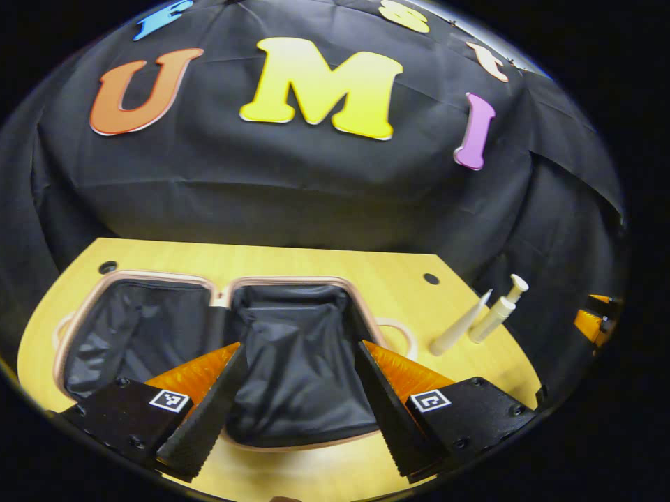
From the camera, how far is the spot at (376, 310)?
Answer:
0.421 m
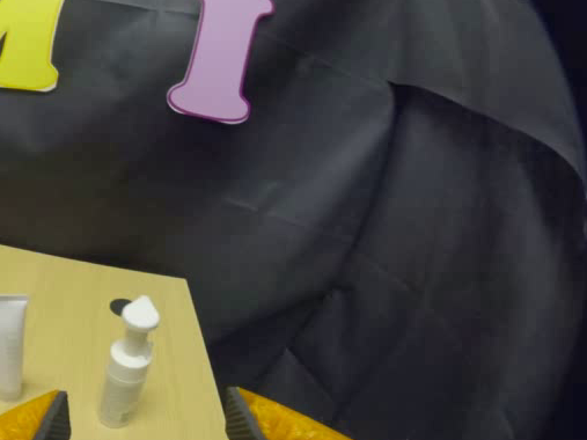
From the camera, how far is the spot at (177, 415)?
Answer:
0.439 m
